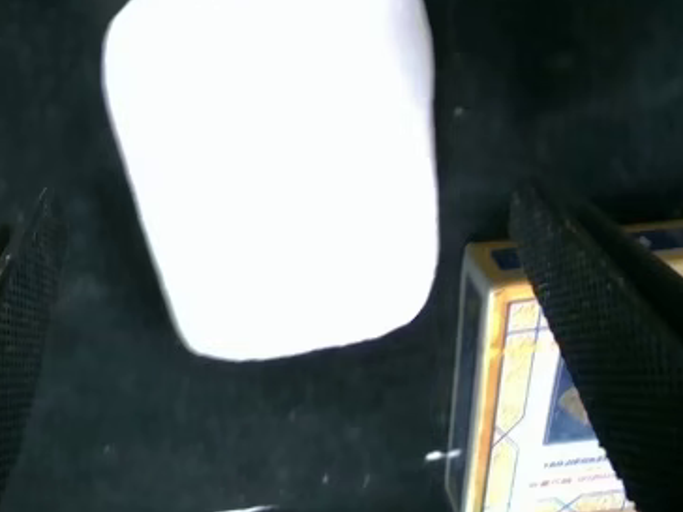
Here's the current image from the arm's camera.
Range to the white block at (274, 149)? -> Maybe 111 millimeters.
From the camera, how far is pixel (642, 165)? -> Pixel (642, 165) sits about 151 millimeters away.
How far does the camera sit from pixel (638, 464)? -> Depth: 92 millimeters.
Depth estimate for pixel (612, 212), please. -> It's about 157 millimeters away.
Give an estimate of the distance between the white block at (274, 149) and pixel (338, 85). -> Somewhere around 16 millimeters.
Taking 51 millimeters as the threshold, is pixel (607, 323) beyond it from the camera? -> yes
Pixel (440, 113) or pixel (338, 85): which one is nearer the camera? -> Pixel (338, 85).
How far off is pixel (274, 267) from whoever took this picture? -> About 127 millimeters from the camera.
